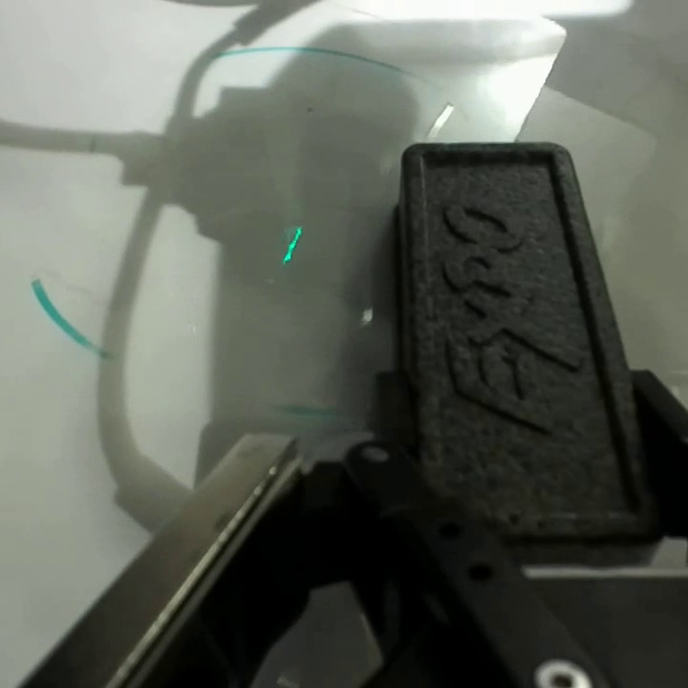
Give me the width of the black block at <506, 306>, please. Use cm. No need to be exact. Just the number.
5

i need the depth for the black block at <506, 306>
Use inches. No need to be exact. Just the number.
6

